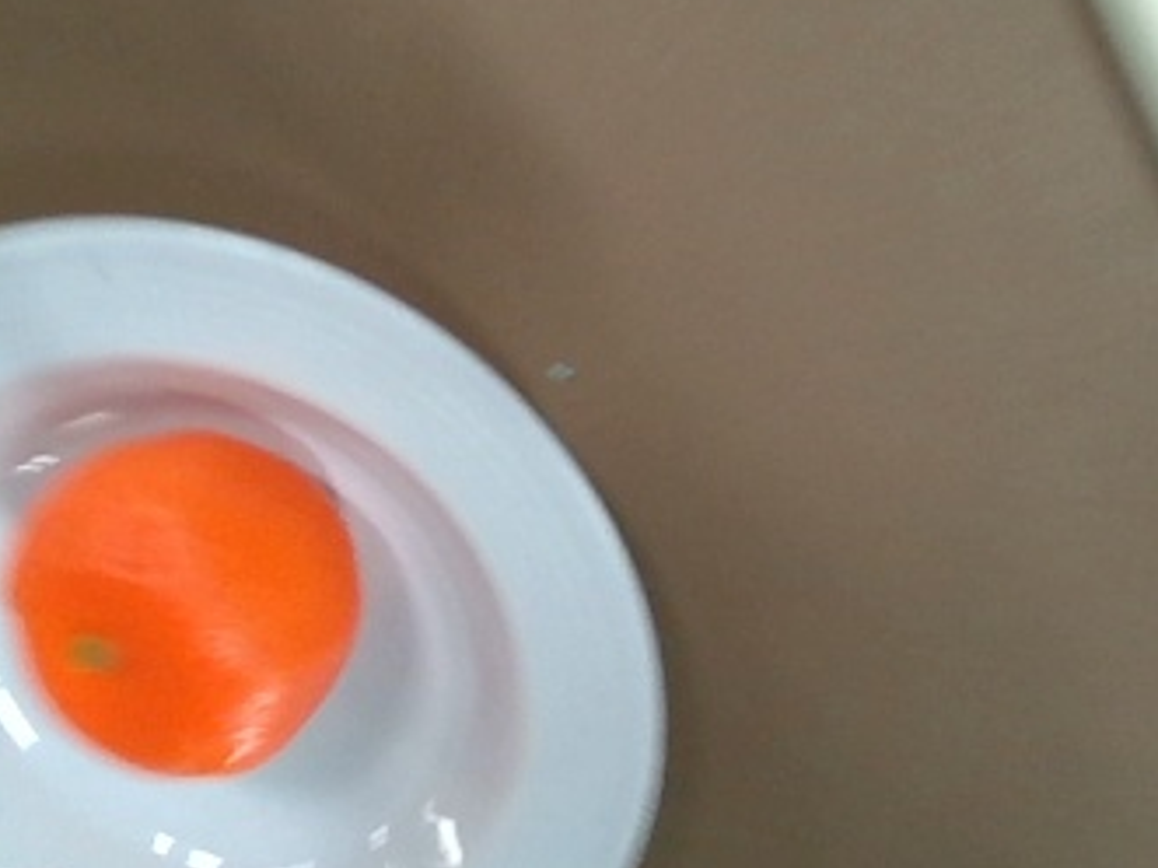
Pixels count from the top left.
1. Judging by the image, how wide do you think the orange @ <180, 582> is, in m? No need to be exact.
0.07 metres or so.
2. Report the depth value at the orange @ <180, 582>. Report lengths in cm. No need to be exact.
The depth is 26 centimetres.
